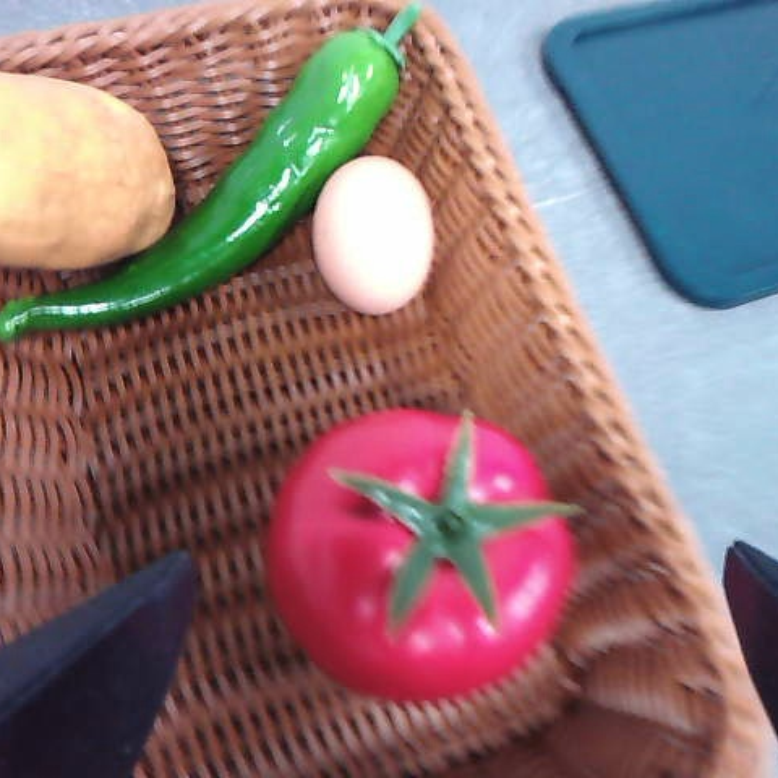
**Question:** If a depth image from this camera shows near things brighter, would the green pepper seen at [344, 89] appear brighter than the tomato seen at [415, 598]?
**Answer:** No.

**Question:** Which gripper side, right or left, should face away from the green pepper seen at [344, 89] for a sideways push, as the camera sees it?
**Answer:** Right.

